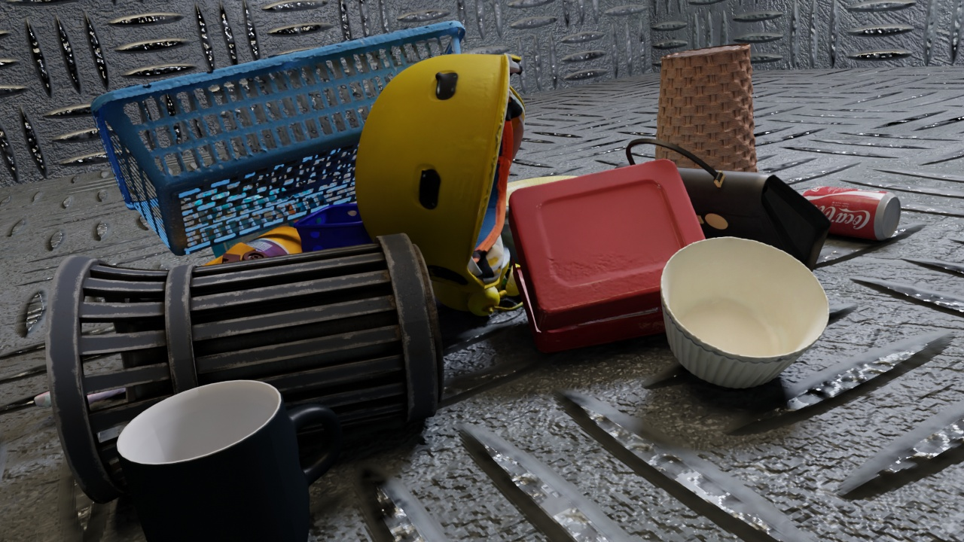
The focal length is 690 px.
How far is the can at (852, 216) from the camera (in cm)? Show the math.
Edges: (802, 195), (900, 205)
Real size ≈ 11.1 cm
Size in pixels = √((900 - 802)² + (205 - 195)²) = 99 px
Depth = focal length · real size / size in pixels = 690 · 11.1 / 99 = 77.4 cm
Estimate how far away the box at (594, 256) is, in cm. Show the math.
Edges: (516, 273), (704, 234)
Real size ≈ 16.8 cm
Size in pixels = √((704 - 516)² + (273 - 234)²) = 192 px
Depth = focal length · real size / size in pixels = 690 · 16.8 / 192 = 60.4 cm
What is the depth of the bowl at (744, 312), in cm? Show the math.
Edges: (662, 312), (828, 312)
Real size ≈ 12.3 cm
Size in pixels = 828 - 662 = 166 px
Depth = focal length · real size / size in pixels = 690 · 12.3 / 166 = 51.1 cm
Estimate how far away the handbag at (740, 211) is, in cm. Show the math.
Edges: (627, 159), (830, 223)
Real size ≈ 20.7 cm
Size in pixels = √((830 - 627)² + (223 - 159)²) = 213 px
Depth = focal length · real size / size in pixels = 690 · 20.7 / 213 = 67.1 cm
